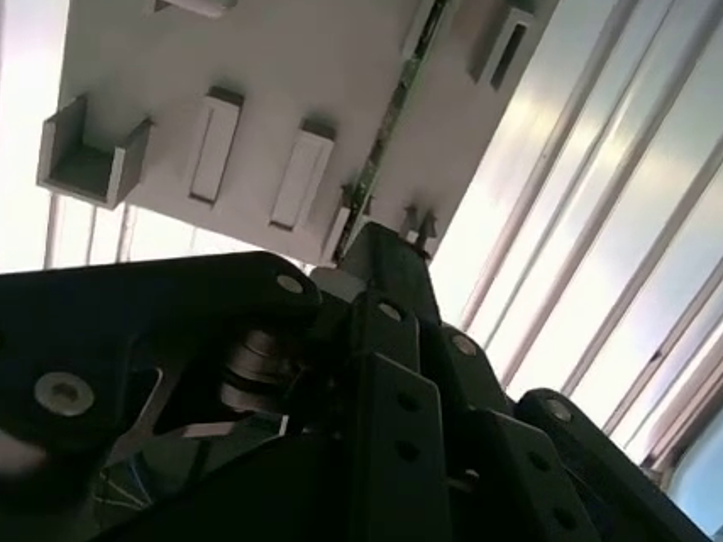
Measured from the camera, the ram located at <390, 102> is 32.4 centimetres away.
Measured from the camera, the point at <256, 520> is 7.3 centimetres away.
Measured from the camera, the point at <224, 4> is 17.9 centimetres away.
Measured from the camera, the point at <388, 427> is 8.7 centimetres away.
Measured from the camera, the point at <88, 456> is 7.0 centimetres away.
